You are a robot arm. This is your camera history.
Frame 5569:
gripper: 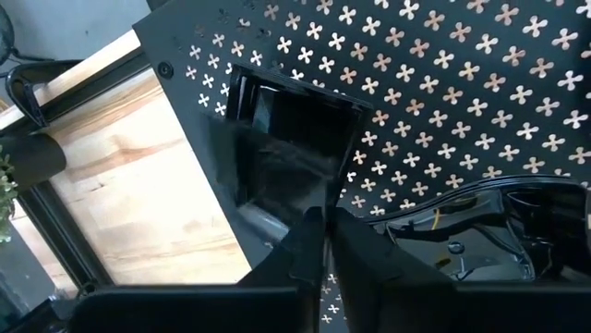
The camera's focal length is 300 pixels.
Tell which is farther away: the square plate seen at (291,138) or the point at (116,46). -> point at (116,46)
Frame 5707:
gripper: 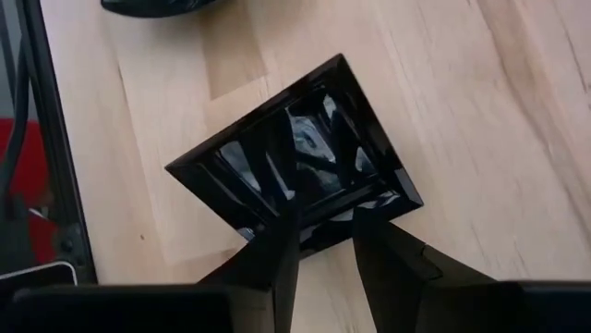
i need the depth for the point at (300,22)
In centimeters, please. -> 13.2
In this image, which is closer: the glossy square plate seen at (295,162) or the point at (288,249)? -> point at (288,249)
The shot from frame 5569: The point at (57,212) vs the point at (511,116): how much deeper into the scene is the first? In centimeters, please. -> 38.0
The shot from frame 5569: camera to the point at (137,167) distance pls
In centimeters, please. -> 42.1
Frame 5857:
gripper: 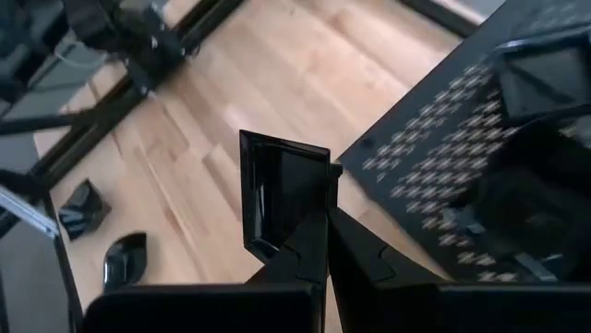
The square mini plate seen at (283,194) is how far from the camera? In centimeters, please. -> 13.3
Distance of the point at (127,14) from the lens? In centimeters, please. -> 51.7
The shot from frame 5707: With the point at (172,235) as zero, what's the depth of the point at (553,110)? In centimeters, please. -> -5.2
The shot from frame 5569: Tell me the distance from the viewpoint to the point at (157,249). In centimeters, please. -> 47.6
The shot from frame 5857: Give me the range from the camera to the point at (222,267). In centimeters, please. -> 43.5
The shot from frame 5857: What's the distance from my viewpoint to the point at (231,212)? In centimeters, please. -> 45.8
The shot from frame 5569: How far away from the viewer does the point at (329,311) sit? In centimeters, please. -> 19.8
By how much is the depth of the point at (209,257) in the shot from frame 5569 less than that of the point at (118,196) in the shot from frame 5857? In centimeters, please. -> 10.8
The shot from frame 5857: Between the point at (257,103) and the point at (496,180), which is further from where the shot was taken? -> point at (257,103)
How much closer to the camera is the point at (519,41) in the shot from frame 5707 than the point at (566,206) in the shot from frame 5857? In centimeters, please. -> 8.0
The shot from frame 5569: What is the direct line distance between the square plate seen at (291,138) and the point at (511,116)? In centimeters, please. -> 9.4
